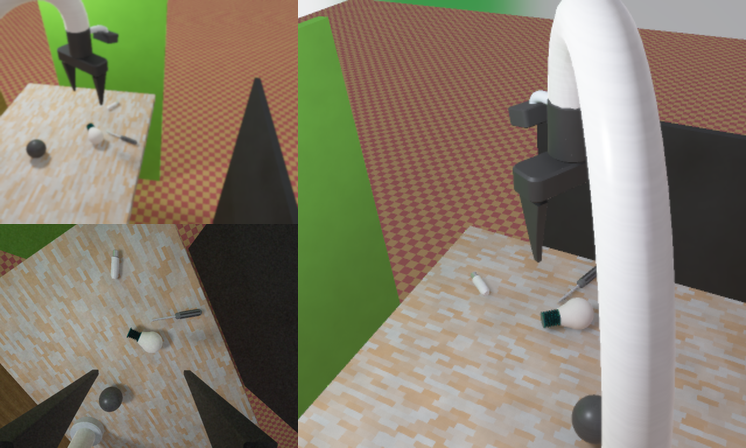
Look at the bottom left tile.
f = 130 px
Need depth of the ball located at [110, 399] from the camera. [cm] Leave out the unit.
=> 30.3
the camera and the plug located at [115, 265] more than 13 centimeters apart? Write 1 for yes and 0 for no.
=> 1
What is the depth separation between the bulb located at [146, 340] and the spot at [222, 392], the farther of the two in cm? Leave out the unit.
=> 8.1
